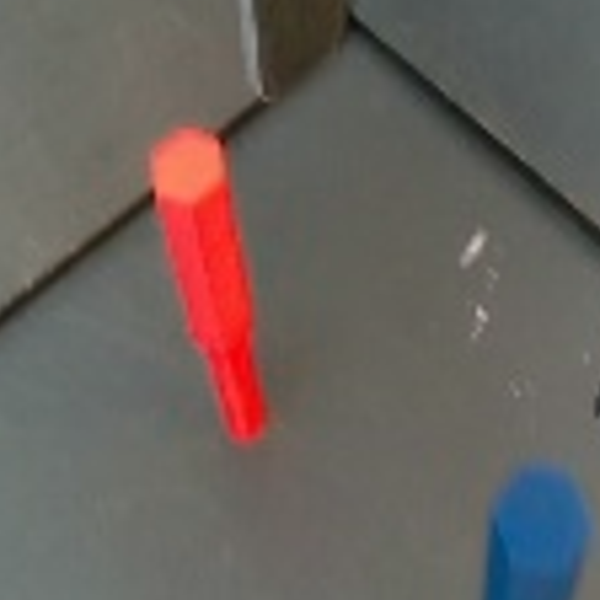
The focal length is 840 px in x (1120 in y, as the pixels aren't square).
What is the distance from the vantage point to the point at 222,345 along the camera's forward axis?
28.3 centimetres

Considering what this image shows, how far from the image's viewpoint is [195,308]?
0.275 meters

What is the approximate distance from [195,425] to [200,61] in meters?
0.136

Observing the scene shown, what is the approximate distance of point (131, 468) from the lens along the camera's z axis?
1.054 feet

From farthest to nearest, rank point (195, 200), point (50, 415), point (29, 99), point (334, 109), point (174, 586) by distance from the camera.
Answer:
point (334, 109) → point (29, 99) → point (50, 415) → point (174, 586) → point (195, 200)

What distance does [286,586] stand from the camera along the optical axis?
0.290 meters

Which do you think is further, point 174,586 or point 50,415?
point 50,415

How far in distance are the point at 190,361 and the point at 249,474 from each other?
0.159 ft

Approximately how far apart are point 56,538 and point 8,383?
6.2 cm

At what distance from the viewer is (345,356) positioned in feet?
1.103

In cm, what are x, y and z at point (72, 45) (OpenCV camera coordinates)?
(-9.4, -8.0, 37.0)

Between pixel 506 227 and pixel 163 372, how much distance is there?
152mm

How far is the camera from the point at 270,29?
0.129 m

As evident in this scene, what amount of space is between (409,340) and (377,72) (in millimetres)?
127

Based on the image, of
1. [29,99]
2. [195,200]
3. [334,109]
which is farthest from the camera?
[334,109]

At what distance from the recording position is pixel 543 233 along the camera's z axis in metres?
0.356

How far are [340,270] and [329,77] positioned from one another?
0.316 feet

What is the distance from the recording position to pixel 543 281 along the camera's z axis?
0.343 m

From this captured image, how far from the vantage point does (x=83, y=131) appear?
0.373 meters

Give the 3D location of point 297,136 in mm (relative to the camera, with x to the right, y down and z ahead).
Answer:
(0, -57, 402)

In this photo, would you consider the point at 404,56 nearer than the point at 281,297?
No

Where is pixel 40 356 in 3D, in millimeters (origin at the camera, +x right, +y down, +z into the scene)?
(-104, 18, 354)

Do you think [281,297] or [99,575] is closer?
[99,575]
